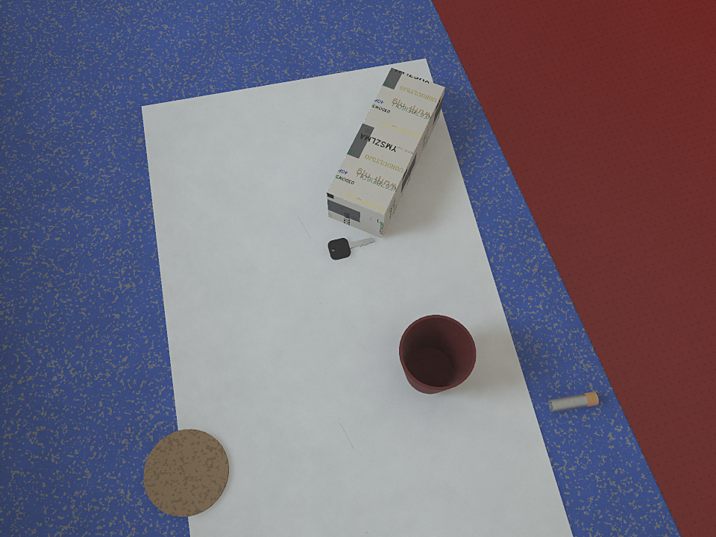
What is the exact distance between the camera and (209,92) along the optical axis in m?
0.859

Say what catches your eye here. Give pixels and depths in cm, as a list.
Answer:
- key (345, 247): 77.6 cm
- coaster (186, 473): 68.2 cm

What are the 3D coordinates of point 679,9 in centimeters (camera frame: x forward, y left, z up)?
(183.3, -87.3, 70.4)

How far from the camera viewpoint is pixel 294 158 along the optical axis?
2.701 feet

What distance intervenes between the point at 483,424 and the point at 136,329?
0.390 metres

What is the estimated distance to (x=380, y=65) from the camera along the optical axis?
0.878m

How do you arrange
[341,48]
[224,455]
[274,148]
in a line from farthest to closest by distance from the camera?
[341,48], [274,148], [224,455]

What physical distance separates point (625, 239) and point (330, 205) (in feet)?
3.426

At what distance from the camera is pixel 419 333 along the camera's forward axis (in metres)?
0.694

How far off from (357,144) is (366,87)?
0.138 metres

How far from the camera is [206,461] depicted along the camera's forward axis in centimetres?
68.6

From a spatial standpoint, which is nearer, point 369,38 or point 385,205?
point 385,205

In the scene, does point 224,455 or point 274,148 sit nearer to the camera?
point 224,455

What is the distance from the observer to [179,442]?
69.3cm

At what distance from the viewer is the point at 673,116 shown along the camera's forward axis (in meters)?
1.704

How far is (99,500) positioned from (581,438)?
49.6 centimetres

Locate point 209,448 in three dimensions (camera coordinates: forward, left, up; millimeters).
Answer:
(691, 152, -185)

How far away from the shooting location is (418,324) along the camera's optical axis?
674mm
